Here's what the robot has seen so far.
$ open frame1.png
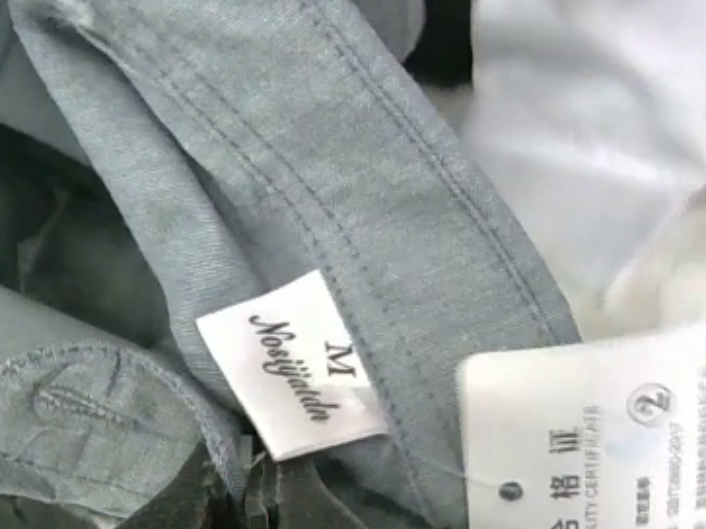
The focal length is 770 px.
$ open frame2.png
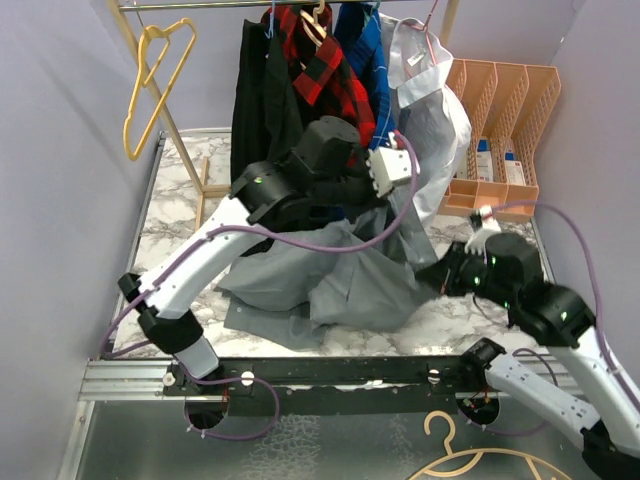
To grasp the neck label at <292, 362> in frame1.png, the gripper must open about 0.8 inches.
